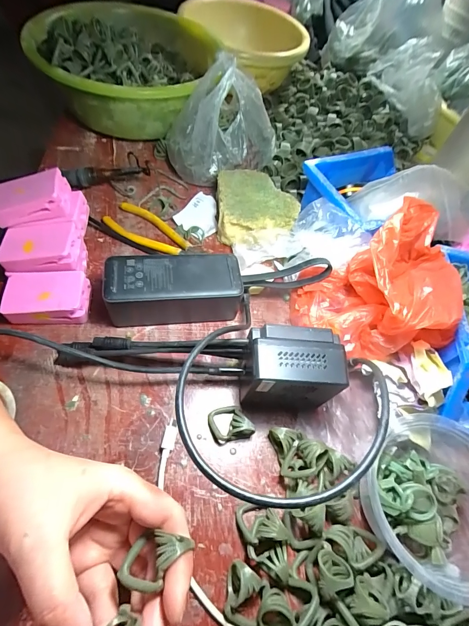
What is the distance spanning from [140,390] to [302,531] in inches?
6.99

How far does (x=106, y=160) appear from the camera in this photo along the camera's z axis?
46.5cm

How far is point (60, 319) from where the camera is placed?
32.0 cm

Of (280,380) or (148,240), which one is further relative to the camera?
(148,240)

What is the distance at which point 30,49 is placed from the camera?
0.41 meters

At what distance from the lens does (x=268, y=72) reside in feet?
1.89

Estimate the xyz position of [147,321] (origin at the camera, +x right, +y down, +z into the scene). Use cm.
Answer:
(-8.7, 0.9, 33.2)

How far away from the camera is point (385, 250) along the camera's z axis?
0.937 ft

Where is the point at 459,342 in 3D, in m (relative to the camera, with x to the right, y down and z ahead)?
(0.197, 0.025, 0.291)

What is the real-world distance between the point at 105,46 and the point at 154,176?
153 millimetres

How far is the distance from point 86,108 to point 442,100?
22.33 inches

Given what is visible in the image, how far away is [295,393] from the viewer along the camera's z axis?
0.907 ft

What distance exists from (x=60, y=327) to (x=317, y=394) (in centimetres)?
25.2

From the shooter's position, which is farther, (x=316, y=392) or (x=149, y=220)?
(x=149, y=220)

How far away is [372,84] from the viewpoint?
589 millimetres

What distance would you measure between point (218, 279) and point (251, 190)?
0.509 feet

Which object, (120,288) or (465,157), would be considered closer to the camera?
(120,288)

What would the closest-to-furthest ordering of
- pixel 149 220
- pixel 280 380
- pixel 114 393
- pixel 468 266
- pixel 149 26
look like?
pixel 280 380 → pixel 114 393 → pixel 468 266 → pixel 149 220 → pixel 149 26

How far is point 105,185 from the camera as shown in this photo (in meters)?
0.44

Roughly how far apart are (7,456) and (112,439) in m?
0.09

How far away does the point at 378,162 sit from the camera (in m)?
0.46

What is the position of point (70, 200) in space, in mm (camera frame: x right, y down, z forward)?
(-169, -115, 342)

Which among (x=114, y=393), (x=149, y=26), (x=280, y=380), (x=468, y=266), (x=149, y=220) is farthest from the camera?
(x=149, y=26)
